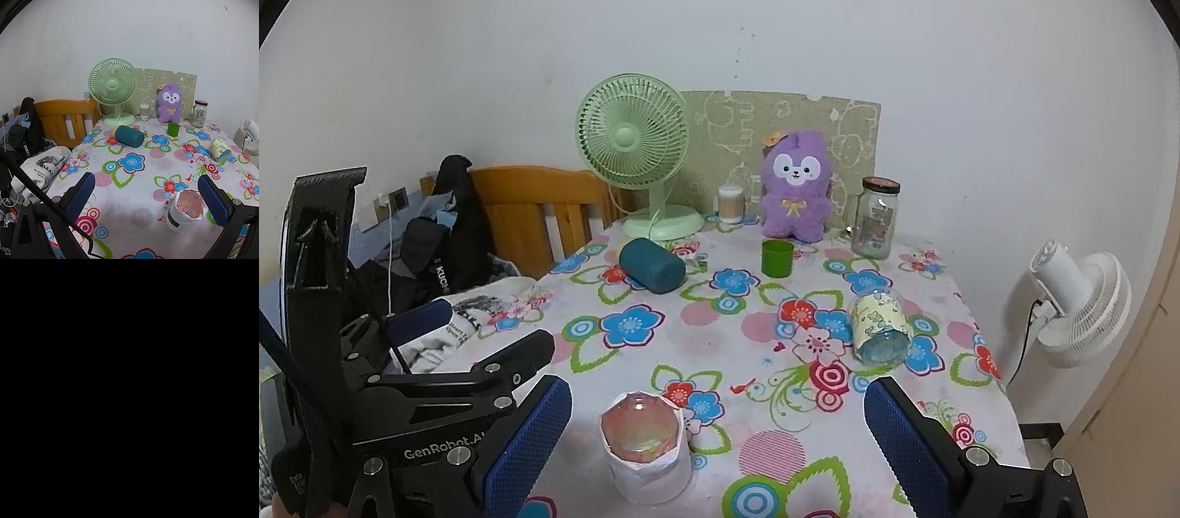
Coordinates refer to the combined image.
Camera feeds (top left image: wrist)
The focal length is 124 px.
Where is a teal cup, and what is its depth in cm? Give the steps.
Position in the image: (129, 136)
Edges: (113, 130), (143, 141)
Size in the image = √((143 - 113)² + (141 - 130)²) = 32 px
True size ≈ 12.3 cm
Depth = focal length · true size / size in the image = 124 · 12.3 / 32 = 47.7 cm
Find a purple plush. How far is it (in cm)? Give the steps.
Position in the image: (170, 106)
Edges: (158, 104), (181, 103)
Size in the image = √((181 - 158)² + (104 - 103)²) = 23 px
True size ≈ 12.8 cm
Depth = focal length · true size / size in the image = 124 · 12.8 / 23 = 69.0 cm
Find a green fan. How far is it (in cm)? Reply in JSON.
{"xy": [113, 86], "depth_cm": 46.8}
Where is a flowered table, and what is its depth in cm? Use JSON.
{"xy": [128, 199], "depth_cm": 26.2}
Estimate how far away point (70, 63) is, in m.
0.569
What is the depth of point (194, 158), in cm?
40.3
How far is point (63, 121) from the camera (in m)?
0.730
